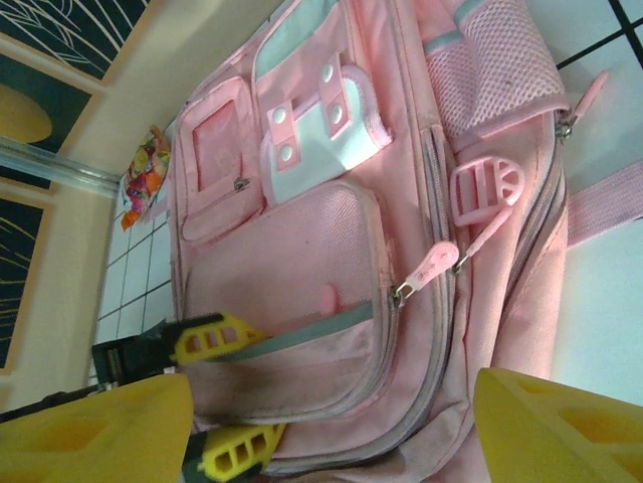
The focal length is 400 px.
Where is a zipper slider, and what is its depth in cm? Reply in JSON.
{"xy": [443, 256], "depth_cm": 19.9}
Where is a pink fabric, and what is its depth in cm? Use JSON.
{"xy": [610, 203], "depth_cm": 19.6}
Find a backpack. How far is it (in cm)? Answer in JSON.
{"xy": [369, 196], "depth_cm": 23.7}
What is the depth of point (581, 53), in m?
0.22
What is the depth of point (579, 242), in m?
0.20
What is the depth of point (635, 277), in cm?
18.2
